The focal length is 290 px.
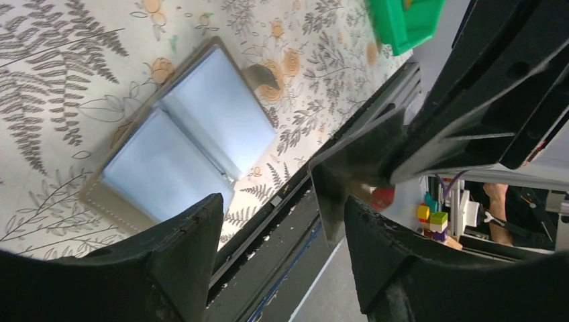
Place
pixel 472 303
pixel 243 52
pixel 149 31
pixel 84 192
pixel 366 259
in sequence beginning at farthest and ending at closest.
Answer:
pixel 243 52
pixel 149 31
pixel 84 192
pixel 366 259
pixel 472 303

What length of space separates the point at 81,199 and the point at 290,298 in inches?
10.57

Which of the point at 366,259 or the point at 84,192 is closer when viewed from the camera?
the point at 366,259

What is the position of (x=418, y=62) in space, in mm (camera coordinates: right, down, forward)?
(320, -245, 691)

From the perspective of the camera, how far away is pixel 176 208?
7.59 inches

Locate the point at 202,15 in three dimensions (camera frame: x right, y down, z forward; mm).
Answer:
(-65, -117, 224)

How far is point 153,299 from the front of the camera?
0.069 meters

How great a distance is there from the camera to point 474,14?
147 millimetres

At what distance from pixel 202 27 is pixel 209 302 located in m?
0.233

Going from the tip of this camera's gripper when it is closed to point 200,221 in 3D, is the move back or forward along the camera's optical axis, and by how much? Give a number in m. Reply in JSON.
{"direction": "back", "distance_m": 0.044}

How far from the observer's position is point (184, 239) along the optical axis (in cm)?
9.0

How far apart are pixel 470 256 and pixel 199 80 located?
7.65 inches

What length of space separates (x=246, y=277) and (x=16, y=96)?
228mm

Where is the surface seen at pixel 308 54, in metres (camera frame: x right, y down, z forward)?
(0.027, -0.129, 0.340)

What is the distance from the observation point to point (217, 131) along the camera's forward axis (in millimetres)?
227

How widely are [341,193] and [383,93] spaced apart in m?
0.445

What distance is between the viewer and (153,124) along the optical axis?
0.184 m

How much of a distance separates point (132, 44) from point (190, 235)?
0.153 metres

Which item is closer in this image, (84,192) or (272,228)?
(84,192)

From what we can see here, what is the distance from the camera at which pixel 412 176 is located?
0.542 feet

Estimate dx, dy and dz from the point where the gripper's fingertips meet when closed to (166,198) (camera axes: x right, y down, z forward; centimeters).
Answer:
(-7.5, 0.4, 3.8)

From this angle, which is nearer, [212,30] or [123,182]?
[123,182]

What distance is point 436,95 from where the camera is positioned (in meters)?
0.152

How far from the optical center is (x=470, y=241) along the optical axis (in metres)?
1.306

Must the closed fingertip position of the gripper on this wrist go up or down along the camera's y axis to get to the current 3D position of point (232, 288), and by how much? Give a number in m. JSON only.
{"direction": "down", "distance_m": 0.100}

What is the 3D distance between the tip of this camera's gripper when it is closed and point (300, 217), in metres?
0.211

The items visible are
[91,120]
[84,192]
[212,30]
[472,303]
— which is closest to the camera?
[472,303]
